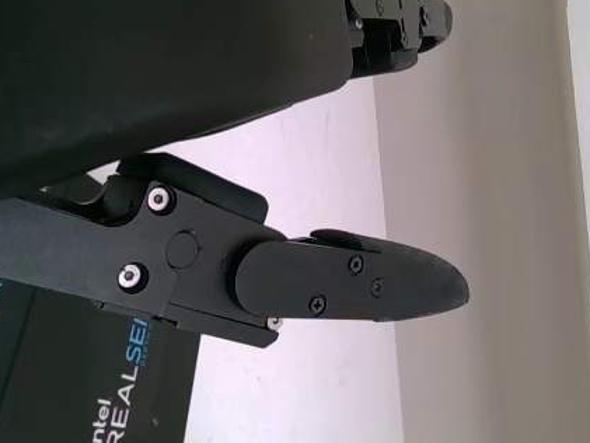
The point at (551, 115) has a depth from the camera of 49.1 cm.
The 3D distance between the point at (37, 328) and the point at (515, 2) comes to 49.5 cm.
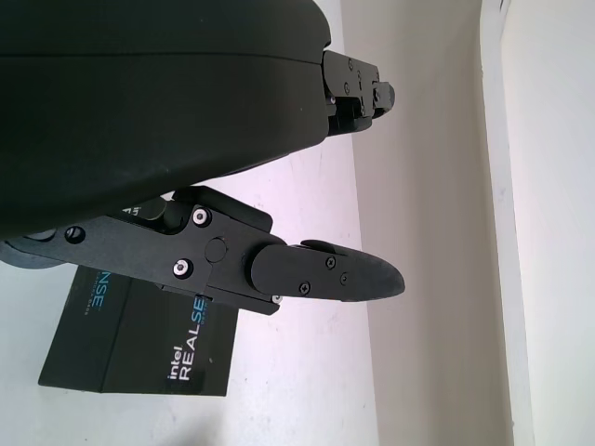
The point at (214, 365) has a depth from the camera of 19.6 cm.
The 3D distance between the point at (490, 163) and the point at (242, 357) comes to 38.0 cm.
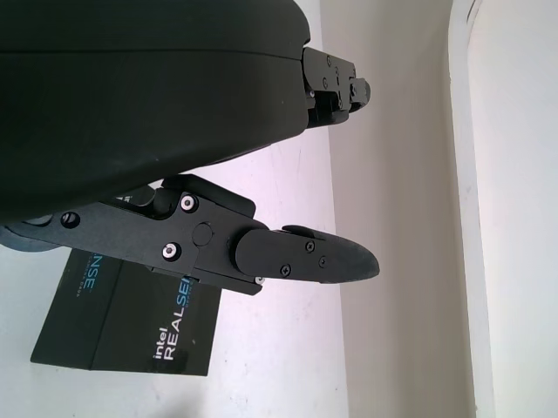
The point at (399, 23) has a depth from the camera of 50.8 cm.
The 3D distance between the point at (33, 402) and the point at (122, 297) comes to 6.7 cm.
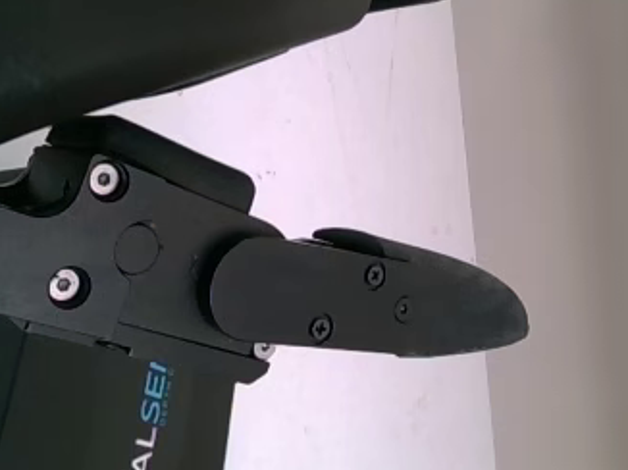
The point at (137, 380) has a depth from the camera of 18.8 cm.
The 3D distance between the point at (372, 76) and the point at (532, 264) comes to 21.6 cm.
